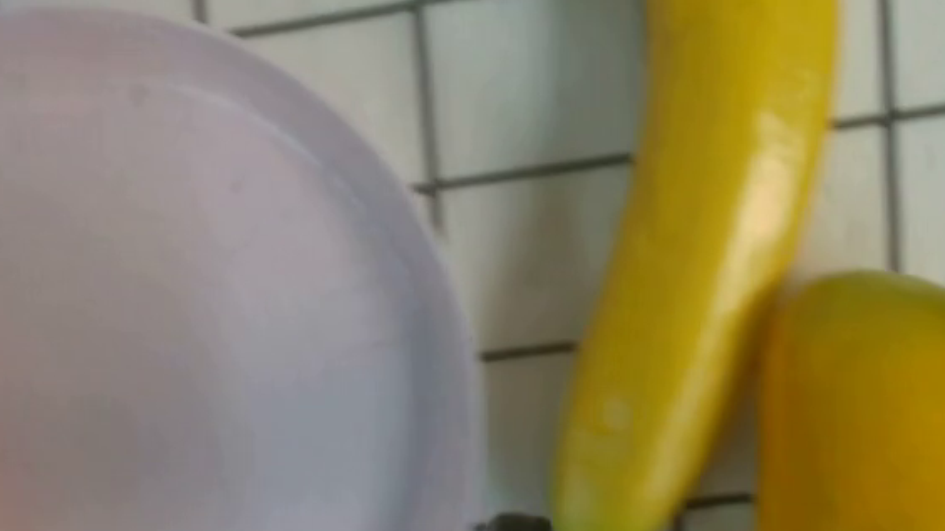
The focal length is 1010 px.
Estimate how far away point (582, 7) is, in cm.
22.2
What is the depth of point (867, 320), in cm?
18.2
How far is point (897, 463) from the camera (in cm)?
16.9
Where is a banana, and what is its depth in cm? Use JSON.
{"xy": [741, 34], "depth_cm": 19.0}
